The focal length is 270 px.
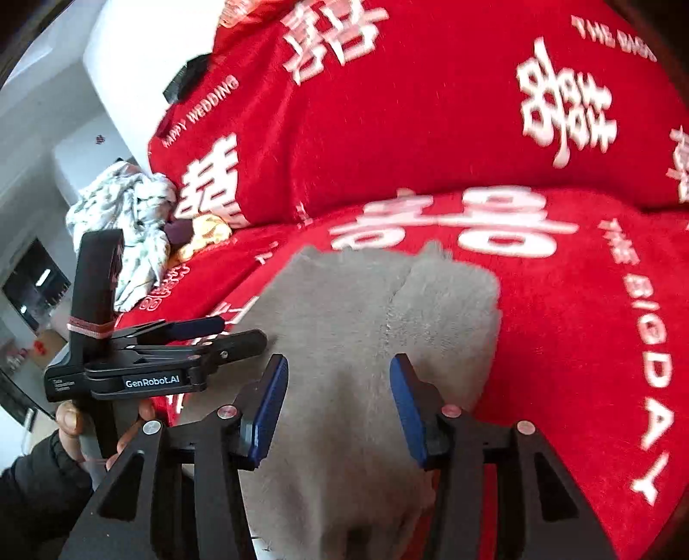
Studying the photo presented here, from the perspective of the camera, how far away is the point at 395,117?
36.4 cm

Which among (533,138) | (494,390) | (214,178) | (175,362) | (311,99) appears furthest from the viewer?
(214,178)

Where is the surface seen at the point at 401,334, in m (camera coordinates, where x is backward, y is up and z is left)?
(-0.172, -0.027, -0.042)

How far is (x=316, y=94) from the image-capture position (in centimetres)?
41.0

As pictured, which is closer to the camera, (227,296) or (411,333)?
(411,333)

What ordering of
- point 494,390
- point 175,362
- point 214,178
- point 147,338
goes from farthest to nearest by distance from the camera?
point 214,178 > point 147,338 > point 494,390 > point 175,362

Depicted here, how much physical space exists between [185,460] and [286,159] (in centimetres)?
58.6

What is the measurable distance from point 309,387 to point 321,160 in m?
0.46

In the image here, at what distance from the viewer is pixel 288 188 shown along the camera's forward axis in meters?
0.58

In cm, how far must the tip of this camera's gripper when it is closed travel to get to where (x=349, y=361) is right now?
4.6

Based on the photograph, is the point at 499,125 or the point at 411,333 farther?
the point at 499,125

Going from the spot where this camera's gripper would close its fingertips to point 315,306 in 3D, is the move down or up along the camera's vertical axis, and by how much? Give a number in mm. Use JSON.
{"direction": "up", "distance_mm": 26}

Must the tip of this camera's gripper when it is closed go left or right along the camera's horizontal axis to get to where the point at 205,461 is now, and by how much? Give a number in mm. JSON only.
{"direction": "left", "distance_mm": 36}

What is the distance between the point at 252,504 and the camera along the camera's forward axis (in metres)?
0.12

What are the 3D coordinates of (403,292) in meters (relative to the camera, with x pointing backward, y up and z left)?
(-0.202, 0.001, -0.051)

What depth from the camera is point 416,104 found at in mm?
335

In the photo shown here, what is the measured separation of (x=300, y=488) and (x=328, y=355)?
0.10m

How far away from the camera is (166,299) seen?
0.57m

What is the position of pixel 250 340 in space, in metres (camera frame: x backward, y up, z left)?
(-0.184, -0.034, 0.064)

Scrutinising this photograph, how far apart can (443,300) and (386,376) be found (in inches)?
2.68

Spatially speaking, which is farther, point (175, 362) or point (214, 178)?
point (214, 178)

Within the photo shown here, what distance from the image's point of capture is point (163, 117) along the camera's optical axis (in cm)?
63.8

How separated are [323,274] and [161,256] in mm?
680

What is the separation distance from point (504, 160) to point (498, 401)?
0.37m

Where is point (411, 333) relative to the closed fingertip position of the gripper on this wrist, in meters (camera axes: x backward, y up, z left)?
(-0.040, 0.010, -0.047)

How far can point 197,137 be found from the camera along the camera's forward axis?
25.67 inches

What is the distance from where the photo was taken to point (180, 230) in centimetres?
74.6
